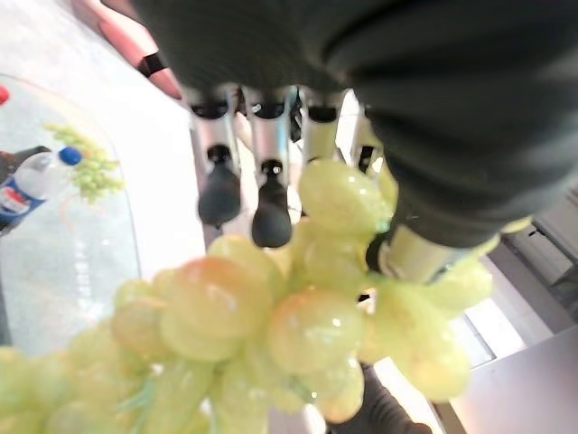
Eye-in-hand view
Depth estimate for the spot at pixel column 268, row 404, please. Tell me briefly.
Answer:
10.3 centimeters, roughly.
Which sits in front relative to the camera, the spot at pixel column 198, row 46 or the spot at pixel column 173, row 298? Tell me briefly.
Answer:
The spot at pixel column 198, row 46 is closest.
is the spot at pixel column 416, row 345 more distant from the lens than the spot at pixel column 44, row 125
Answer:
no
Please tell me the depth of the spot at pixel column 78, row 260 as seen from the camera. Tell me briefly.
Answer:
The camera is 62.3 centimeters from the spot at pixel column 78, row 260.
